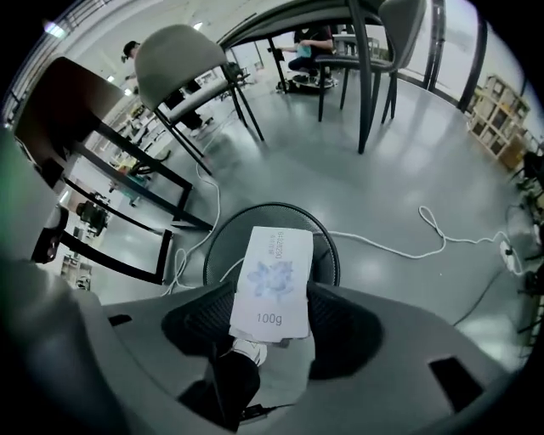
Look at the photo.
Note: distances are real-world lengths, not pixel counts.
<question>What distance is there between the spot at pixel x=371, y=171 and the spot at pixel x=211, y=143?</question>
<answer>124.9 cm</answer>
<question>Looking at this photo, what's the depth of the spot at pixel x=281, y=134?</question>
<answer>76.1 cm</answer>
<question>I wonder if the spot at pixel x=207, y=159 is further away from the camera than the spot at pixel x=235, y=207. Reply YES or NO.</question>
<answer>YES</answer>
<question>Work out which of the spot at pixel x=223, y=141 and the spot at pixel x=371, y=171 is closer to the camera.</question>
<answer>The spot at pixel x=371, y=171</answer>
<question>Which one's nearer, the spot at pixel x=176, y=227 or the spot at pixel x=211, y=143?</question>
<answer>The spot at pixel x=176, y=227</answer>
<question>Estimate the distance that separates the spot at pixel x=176, y=227 and the spot at pixel x=207, y=159.</question>
<answer>57.3 cm</answer>
